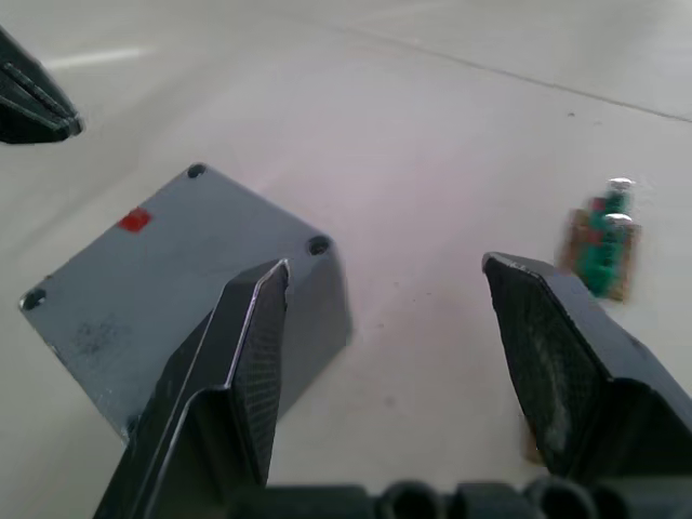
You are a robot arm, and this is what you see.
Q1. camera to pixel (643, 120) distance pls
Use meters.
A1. Its depth is about 0.205 metres.

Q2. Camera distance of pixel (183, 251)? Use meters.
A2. It's about 0.129 metres away.

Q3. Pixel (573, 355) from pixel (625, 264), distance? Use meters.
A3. Best guess: 0.111 metres.

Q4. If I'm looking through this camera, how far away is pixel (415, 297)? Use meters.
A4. Around 0.158 metres.

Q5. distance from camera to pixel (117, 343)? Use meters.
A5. Around 0.111 metres.

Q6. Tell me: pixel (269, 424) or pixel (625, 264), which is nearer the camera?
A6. Pixel (269, 424) is nearer.

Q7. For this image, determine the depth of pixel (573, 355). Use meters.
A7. 0.064 metres or so.

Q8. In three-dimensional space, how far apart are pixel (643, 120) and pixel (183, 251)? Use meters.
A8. It comes to 0.220 metres.

